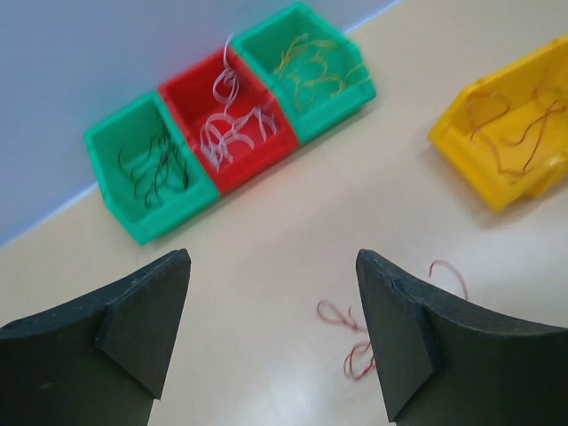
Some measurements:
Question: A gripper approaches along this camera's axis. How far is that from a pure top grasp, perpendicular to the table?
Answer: 31 deg.

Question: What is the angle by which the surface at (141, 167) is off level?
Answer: 3 deg.

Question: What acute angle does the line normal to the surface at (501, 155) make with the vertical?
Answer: 1 deg.

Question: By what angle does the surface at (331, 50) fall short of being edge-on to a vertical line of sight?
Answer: 7 deg.

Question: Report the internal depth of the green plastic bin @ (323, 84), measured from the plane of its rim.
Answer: 6.7 cm.

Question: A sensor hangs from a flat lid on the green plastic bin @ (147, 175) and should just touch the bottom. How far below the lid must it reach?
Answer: 7.1 cm.

